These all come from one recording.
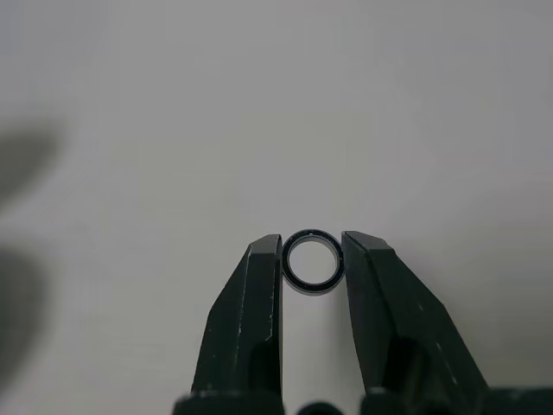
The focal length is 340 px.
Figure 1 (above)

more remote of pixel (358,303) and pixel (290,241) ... Pixel (290,241).
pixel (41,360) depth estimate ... 0.129 m.
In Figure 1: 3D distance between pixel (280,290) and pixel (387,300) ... 0.022 m.
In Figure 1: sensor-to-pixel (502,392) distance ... 0.051 m.
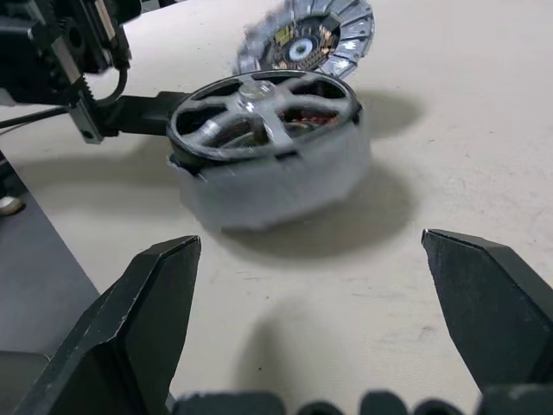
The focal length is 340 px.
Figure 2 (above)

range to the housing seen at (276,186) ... 0.121 m.
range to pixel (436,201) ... 0.154 m.
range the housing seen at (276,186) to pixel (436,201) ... 0.080 m.
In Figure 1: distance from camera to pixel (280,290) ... 0.074 m.
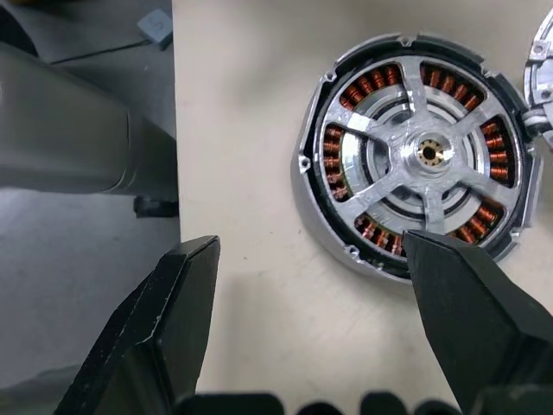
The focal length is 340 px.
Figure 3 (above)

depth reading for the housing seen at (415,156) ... 0.116 m.
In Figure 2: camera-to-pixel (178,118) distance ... 0.146 m.
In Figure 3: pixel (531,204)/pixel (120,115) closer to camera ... Pixel (531,204).
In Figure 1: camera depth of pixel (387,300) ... 0.066 m.
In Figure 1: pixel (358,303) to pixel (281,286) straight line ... 0.022 m.
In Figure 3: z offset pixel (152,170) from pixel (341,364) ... 0.199 m.
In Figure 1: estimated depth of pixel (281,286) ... 0.074 m.
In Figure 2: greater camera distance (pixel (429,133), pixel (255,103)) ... Pixel (429,133).
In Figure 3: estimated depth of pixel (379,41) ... 0.126 m.
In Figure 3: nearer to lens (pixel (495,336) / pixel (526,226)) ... Pixel (495,336).
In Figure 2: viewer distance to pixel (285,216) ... 0.128 m.
